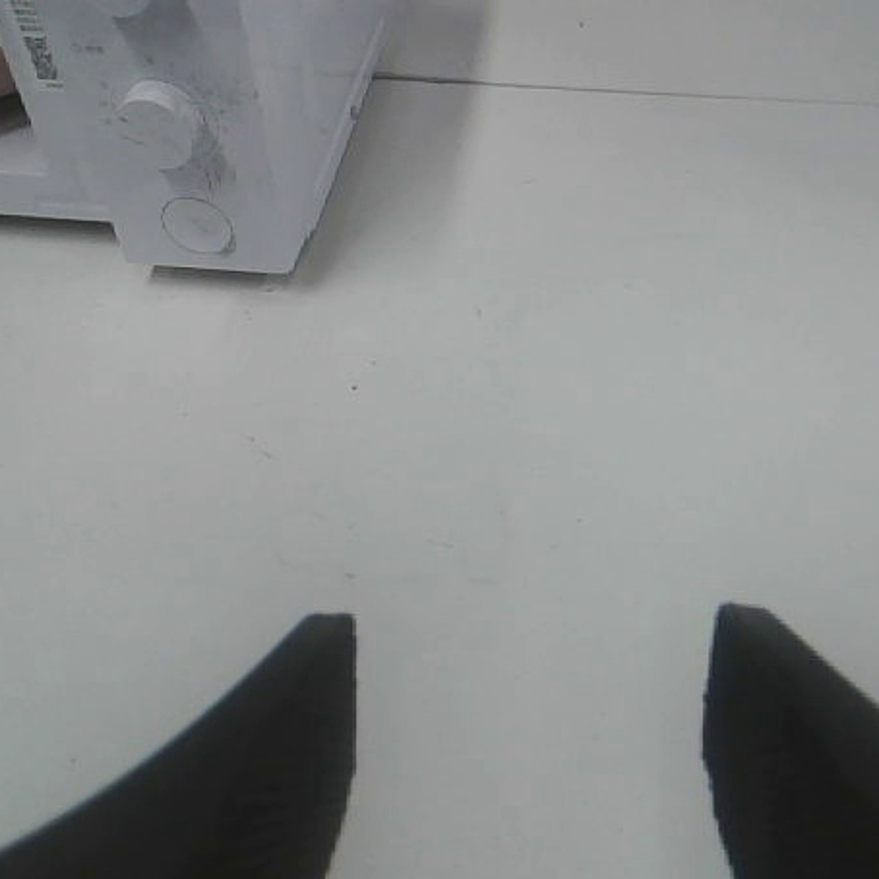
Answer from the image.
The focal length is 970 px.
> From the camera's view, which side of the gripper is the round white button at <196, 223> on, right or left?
left
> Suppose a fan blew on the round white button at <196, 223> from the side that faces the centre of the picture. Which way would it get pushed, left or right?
left
